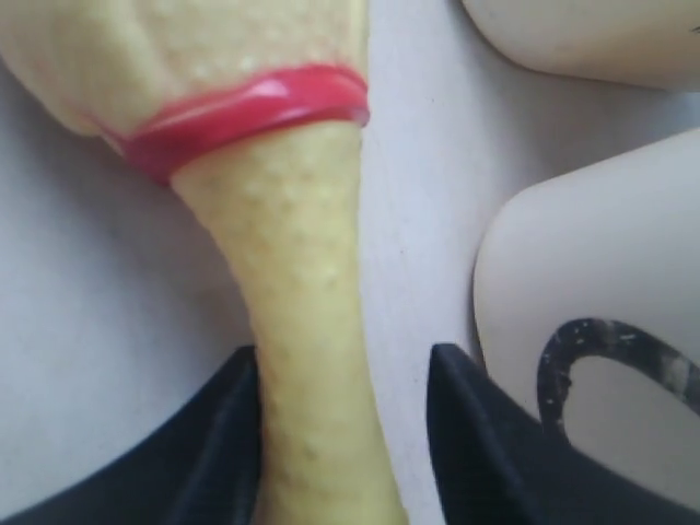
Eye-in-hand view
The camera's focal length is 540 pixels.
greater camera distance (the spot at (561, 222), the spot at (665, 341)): the spot at (561, 222)
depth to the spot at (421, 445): 16.5 centimetres
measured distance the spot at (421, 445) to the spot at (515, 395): 3.3 centimetres
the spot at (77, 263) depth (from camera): 11.8 centimetres
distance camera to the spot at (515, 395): 16.7 centimetres
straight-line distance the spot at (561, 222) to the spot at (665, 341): 4.3 centimetres
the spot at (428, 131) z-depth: 18.9 centimetres
